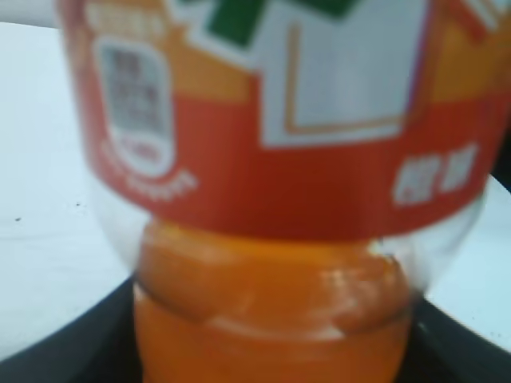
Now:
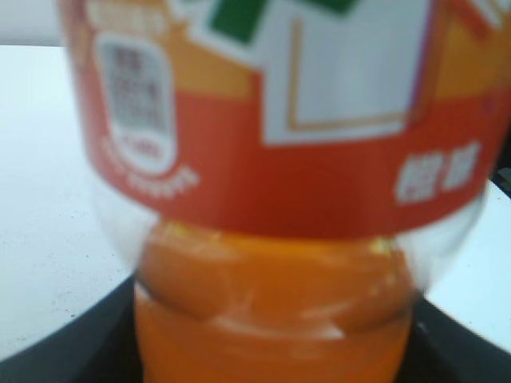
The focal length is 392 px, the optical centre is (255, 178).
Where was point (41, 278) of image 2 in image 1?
[121, 238]
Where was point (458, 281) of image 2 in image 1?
[473, 274]
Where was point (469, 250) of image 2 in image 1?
[483, 250]
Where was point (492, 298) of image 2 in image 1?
[501, 290]
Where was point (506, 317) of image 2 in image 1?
out of view
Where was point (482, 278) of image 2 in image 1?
[493, 274]
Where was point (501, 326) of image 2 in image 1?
[508, 312]
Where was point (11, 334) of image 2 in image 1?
[103, 278]
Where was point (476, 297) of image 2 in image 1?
[488, 287]
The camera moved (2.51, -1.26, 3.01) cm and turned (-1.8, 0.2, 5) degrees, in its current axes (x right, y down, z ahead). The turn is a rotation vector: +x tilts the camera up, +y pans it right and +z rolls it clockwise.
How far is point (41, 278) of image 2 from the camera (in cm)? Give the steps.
Same point in image 1: (121, 238)
Lens distortion: small
Without the rotation = (121, 238) rotated by (1.8, -0.2, -5) degrees = (125, 237)
Disparity in x = 125 - 41 = 84 px
Pixels from centre = 125 - 255 = -130 px
Depth = (focal length * move right - pixels from centre * move ahead) / disparity = (392 * 2.51 - (-130) * 3.01) / 84 = (983.92 - (-391.3)) / 84 = 1375.22 / 84 = 16.4 cm
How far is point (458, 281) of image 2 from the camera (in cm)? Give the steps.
Same point in image 1: (473, 274)
Lens distortion: small
Without the rotation = (473, 274) rotated by (1.8, -0.2, -5) degrees = (477, 242)
Disparity in y = 242 - 281 = -39 px
Pixels from centre = 242 - 178 = 64 px
Depth = (focal length * move down - pixels from centre * move ahead) / disparity = (392 * (-1.26) - 64 * 3.01) / (-39) = (-493.92 - 192.64) / (-39) = -686.56 / (-39) = 17.6 cm
